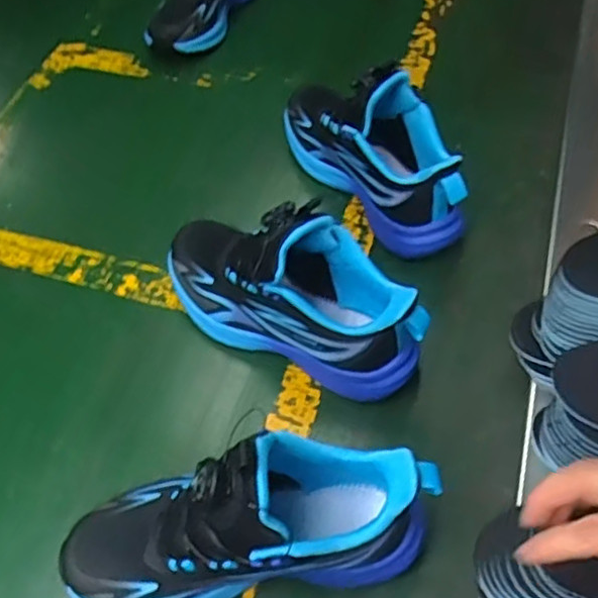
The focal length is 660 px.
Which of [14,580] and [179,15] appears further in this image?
[179,15]

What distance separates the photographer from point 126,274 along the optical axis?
628 mm

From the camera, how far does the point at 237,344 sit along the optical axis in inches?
22.01

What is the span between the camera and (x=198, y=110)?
791 mm

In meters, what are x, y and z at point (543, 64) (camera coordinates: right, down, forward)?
(0.307, -0.294, 0.829)

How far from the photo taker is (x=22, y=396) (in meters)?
0.561

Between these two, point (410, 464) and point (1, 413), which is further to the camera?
point (1, 413)

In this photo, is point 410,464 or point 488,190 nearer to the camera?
point 410,464

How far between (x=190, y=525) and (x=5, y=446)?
0.220 meters

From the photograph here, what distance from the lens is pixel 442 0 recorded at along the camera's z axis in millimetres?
896

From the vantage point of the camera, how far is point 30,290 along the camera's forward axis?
0.623 m

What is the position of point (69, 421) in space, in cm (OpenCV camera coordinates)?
(-19.1, 10.2, 55.3)

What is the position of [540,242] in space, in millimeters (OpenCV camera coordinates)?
(230, -53, 630)

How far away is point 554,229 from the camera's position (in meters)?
0.630

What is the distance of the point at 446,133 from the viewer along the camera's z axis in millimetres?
703

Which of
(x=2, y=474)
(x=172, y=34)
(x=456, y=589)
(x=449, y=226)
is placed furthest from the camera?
(x=172, y=34)

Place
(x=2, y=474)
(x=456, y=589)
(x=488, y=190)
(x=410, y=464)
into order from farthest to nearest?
(x=488, y=190), (x=2, y=474), (x=456, y=589), (x=410, y=464)

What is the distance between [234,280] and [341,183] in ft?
0.637

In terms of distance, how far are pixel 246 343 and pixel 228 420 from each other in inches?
2.58

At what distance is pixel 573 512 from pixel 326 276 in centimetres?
28.2

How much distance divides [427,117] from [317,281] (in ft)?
0.569

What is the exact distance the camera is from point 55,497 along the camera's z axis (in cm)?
50.3

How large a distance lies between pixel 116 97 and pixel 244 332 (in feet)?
1.408
